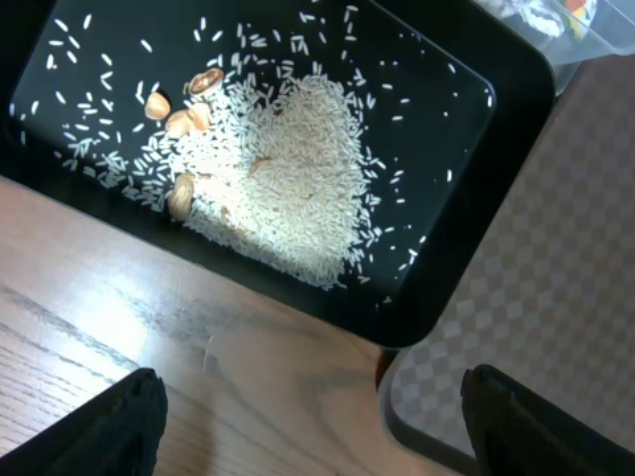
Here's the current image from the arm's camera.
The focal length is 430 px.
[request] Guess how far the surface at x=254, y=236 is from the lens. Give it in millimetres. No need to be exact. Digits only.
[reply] 257
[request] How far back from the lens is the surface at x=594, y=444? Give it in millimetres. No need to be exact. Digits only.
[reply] 61
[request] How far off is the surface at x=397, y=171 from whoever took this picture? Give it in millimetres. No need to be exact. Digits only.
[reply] 271
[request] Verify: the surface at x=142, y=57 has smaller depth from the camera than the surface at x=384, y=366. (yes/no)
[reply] Yes
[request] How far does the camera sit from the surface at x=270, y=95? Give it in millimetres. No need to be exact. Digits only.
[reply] 246
